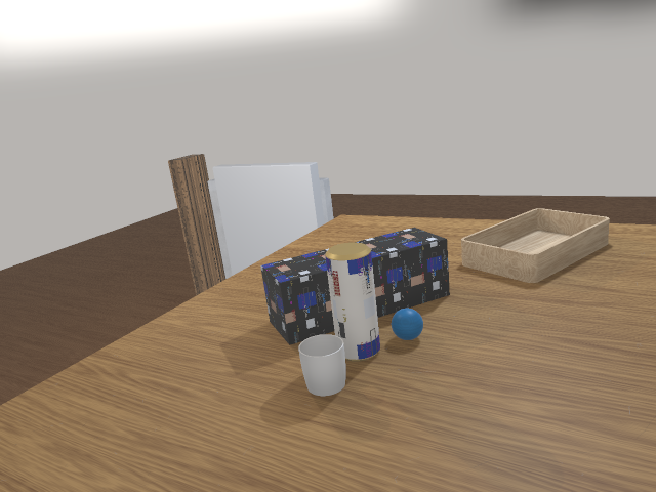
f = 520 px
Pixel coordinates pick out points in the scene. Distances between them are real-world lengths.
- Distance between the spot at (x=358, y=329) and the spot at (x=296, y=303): 10.1 cm
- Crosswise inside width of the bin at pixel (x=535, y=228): 13.0 cm
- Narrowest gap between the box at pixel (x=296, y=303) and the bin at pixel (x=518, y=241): 8.9 cm
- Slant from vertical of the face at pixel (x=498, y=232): 1 deg
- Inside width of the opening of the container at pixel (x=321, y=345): 4.6 cm
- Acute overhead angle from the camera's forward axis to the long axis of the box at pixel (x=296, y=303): 68 deg
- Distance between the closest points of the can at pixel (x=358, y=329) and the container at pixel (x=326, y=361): 2.5 cm
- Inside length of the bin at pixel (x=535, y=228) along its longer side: 22.0 cm
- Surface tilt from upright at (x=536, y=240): 90 deg
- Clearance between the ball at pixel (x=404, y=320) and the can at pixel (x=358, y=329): 2.1 cm
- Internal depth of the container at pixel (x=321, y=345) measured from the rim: 4.3 cm
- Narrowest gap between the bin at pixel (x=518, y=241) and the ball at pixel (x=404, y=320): 21.7 cm
